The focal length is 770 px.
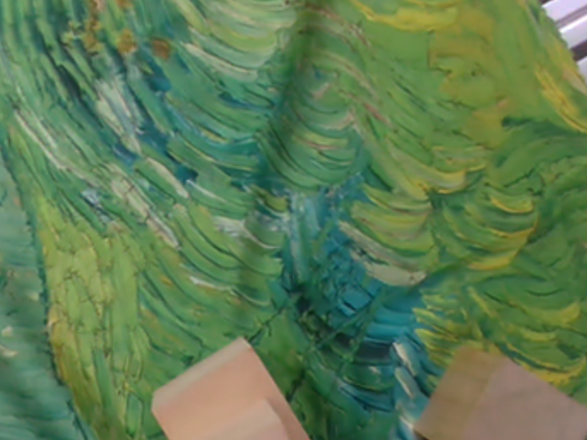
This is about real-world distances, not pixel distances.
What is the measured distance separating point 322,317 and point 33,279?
0.169 metres

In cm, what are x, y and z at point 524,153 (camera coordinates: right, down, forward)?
(13.6, -3.9, 48.0)

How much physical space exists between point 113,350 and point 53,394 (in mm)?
41

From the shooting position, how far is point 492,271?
0.472 m

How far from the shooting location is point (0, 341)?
1.372 ft

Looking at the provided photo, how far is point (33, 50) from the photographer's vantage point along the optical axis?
0.436 m

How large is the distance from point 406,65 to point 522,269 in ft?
0.455

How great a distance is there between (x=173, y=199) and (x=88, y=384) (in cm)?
11.7

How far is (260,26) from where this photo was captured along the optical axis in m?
0.456

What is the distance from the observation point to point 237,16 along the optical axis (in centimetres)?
45.6

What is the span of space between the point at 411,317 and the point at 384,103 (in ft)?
0.417

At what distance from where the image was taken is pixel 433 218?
0.469 metres

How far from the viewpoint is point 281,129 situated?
1.486 feet

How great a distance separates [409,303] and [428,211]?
56mm

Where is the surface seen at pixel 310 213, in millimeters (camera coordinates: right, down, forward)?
(10, -4, 458)

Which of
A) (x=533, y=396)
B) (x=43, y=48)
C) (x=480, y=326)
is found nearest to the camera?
(x=533, y=396)

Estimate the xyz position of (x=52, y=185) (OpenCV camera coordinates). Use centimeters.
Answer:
(-13.8, -2.0, 43.2)

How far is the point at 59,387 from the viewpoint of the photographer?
41.9 centimetres

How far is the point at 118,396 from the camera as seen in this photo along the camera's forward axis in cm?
43.1

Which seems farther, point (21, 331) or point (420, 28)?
point (420, 28)

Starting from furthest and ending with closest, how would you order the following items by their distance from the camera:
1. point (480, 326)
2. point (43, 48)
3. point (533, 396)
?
point (480, 326)
point (43, 48)
point (533, 396)

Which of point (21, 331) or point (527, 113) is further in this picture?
point (527, 113)

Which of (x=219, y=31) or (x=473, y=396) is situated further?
(x=219, y=31)
